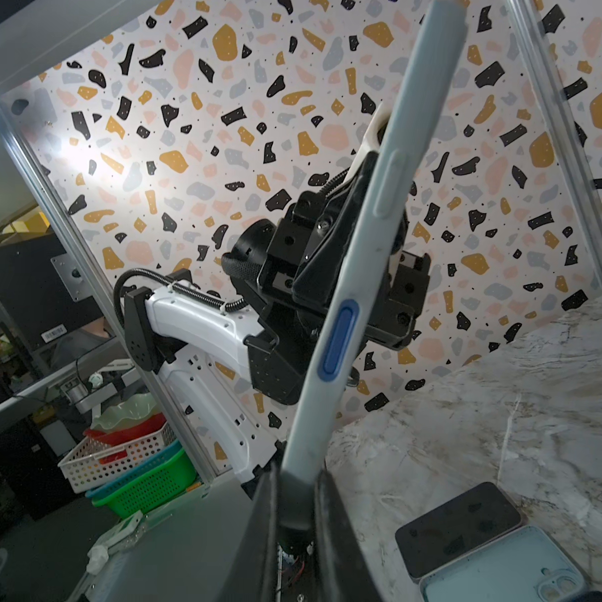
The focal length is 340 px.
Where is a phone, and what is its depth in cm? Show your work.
Pixel: (479, 515)
Edge pixels: (402, 556), (509, 500)
Span in pixels = √((509 - 402)² + (556 - 500)²) = 121 px
Real span ≈ 14.7 cm
Depth = focal length · real span / span in pixels = 340 · 14.7 / 121 = 41.3 cm
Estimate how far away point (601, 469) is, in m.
0.402
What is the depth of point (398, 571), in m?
0.416
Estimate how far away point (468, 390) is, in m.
0.646
